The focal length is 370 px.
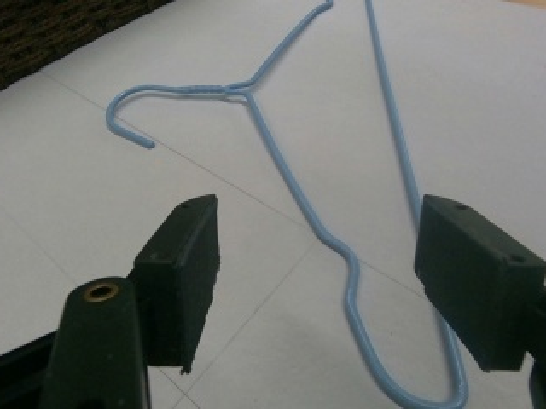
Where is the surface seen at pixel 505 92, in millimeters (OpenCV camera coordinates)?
(157, -75, 243)

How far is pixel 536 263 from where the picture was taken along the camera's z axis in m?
0.07

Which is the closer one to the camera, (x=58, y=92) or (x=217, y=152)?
(x=217, y=152)

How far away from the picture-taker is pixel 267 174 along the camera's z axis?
0.22m

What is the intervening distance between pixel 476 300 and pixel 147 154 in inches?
8.29

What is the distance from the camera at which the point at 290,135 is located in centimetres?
23.6

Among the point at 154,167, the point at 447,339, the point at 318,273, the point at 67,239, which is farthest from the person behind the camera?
the point at 154,167

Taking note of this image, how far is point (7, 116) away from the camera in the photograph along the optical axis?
0.28m

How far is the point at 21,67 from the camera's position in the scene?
30.3cm

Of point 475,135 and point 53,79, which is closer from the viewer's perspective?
point 475,135

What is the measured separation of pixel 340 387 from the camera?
14.3 cm

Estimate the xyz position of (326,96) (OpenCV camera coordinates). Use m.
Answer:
(0.038, -0.076, 0.258)

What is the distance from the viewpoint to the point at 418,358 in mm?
146

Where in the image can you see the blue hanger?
[302,201]

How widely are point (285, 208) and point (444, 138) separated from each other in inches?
4.26

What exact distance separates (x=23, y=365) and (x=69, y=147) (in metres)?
0.22

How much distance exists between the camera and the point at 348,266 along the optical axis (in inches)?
6.89

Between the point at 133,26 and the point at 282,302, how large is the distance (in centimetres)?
31.0
